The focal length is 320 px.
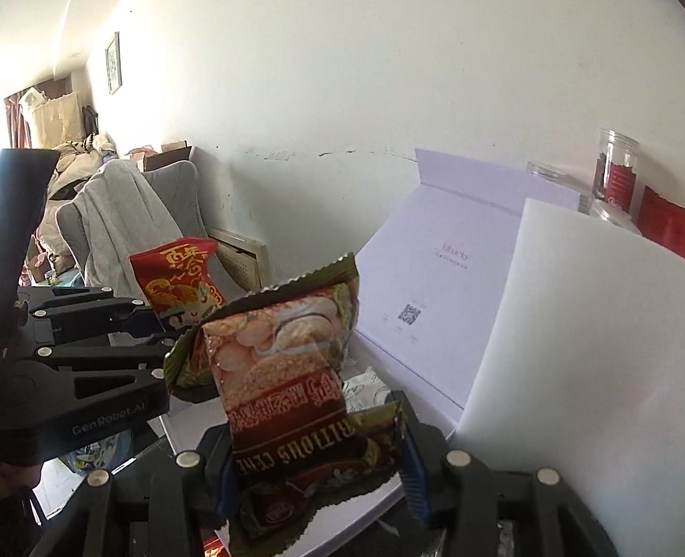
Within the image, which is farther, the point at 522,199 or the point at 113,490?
the point at 522,199

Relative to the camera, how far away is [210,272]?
0.900m

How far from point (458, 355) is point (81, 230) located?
0.852 m

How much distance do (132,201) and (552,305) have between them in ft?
2.966

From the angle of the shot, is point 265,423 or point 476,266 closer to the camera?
point 265,423

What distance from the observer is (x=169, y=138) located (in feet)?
3.460

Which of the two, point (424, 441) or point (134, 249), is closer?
point (424, 441)

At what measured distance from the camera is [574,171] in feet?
1.110

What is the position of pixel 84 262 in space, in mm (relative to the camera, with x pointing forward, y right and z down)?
(608, -644, -62)

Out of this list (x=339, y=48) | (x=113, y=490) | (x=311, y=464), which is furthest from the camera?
(x=339, y=48)

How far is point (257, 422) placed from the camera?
0.266ft

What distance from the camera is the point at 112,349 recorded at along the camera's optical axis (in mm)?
107

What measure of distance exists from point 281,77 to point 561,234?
0.678m

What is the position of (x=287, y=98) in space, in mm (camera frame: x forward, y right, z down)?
(626, -114, -407)

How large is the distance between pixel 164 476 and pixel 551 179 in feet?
1.514

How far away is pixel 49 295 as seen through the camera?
12.2 centimetres

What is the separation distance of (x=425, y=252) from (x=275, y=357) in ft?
0.979

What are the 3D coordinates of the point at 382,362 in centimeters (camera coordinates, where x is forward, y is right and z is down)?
(32.1, 4.2, 8.7)

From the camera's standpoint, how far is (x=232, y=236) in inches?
39.06

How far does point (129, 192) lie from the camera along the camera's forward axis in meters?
0.699

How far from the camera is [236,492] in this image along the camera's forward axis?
73 mm

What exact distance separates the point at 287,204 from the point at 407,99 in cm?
40.7

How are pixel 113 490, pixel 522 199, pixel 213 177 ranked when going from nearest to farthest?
pixel 113 490 → pixel 522 199 → pixel 213 177
